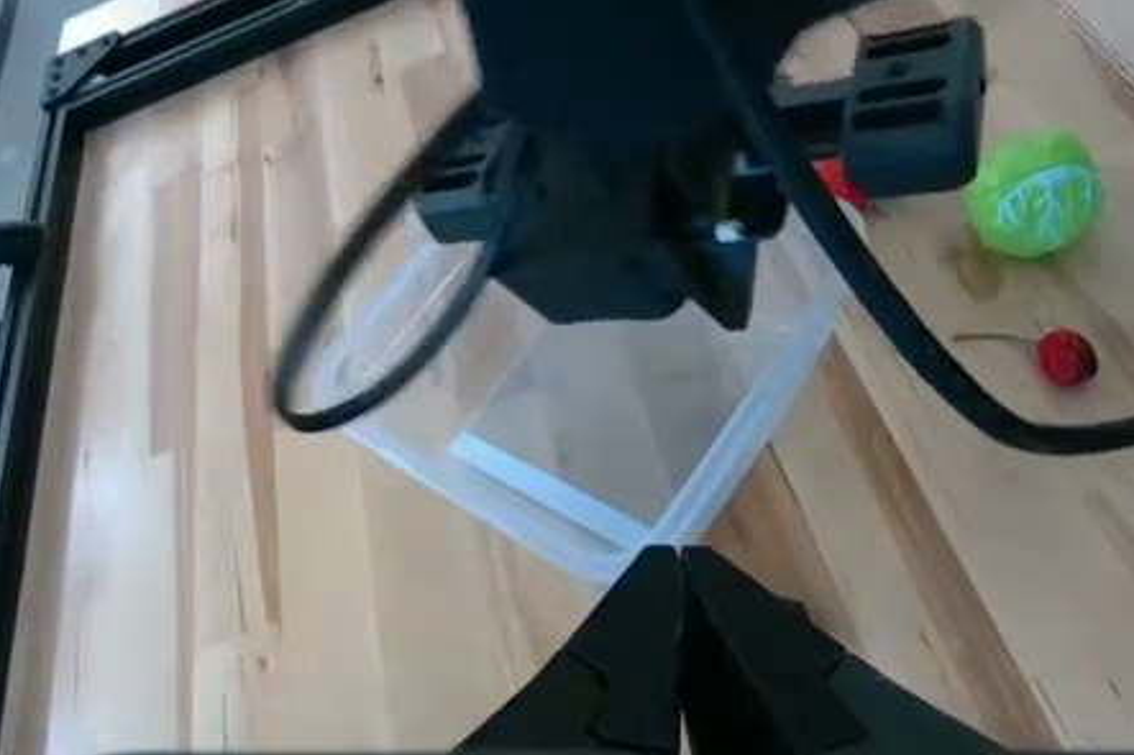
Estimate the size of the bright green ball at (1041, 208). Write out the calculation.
Actual size ≈ 4.8 cm
Opposite edges: (1006, 138), (1060, 246)
Size in pixels = √((1060 - 1006)² + (246 - 138)²) = 121 px
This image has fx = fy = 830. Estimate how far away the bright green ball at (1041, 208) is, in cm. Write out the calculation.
Depth = focal length · actual size / size in pixels = 830 · 4.8 / 121 = 32.9 cm
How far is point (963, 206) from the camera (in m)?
0.37
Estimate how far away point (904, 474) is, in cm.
31.3
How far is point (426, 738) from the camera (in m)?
0.30
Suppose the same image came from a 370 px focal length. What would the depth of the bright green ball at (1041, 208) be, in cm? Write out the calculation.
Depth = focal length · actual size / size in pixels = 370 · 4.8 / 121 = 14.7 cm
